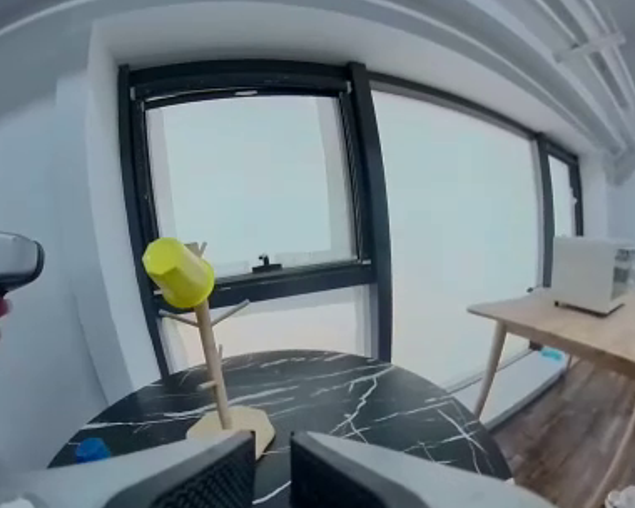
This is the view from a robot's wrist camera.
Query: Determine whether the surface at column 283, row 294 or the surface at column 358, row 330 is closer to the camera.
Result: The surface at column 283, row 294.
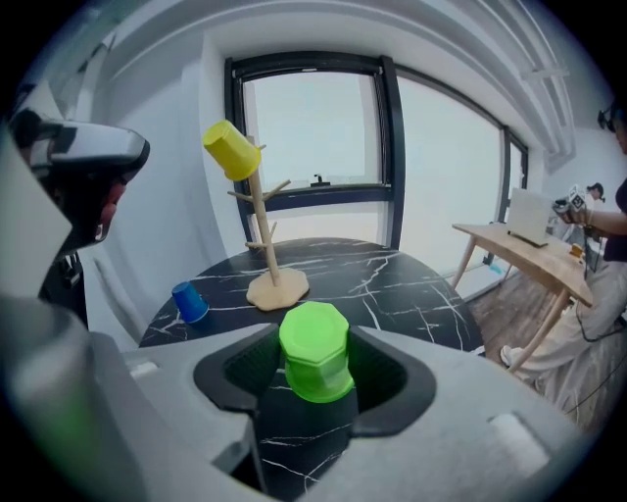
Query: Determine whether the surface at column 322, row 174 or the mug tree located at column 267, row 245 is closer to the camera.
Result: The mug tree located at column 267, row 245.
